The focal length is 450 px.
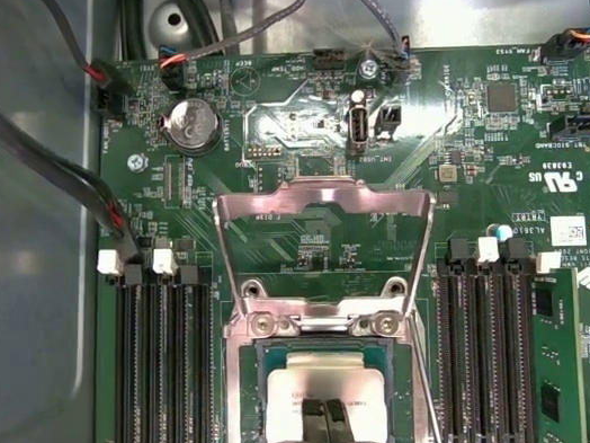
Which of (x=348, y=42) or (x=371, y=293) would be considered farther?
(x=348, y=42)

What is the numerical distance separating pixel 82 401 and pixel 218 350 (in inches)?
2.17

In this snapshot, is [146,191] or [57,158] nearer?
[57,158]

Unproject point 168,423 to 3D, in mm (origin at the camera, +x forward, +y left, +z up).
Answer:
(170, 49, -78)

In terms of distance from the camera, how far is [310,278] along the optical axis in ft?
0.57

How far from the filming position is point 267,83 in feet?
0.60

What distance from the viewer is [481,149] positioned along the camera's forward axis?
175 mm

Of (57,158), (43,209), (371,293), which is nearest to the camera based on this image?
(57,158)

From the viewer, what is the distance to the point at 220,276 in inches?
6.92

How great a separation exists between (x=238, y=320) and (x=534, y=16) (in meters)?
0.18

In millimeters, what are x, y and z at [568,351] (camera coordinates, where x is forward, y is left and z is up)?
(140, -87, -41)

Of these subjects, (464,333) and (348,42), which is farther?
(348,42)

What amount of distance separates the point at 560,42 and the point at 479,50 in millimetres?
29

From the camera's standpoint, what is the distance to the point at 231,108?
0.18m

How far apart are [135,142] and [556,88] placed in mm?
171

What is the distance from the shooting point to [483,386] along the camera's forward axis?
163 millimetres

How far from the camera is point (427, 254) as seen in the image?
17.2 cm

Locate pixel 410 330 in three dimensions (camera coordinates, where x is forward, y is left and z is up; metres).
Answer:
(0.167, -0.043, -0.041)

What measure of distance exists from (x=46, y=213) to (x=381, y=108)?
125 millimetres

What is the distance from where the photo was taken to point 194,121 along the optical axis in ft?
0.58

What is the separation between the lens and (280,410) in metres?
0.16

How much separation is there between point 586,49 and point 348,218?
11.4cm

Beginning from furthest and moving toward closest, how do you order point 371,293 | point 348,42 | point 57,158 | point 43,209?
point 348,42, point 371,293, point 43,209, point 57,158
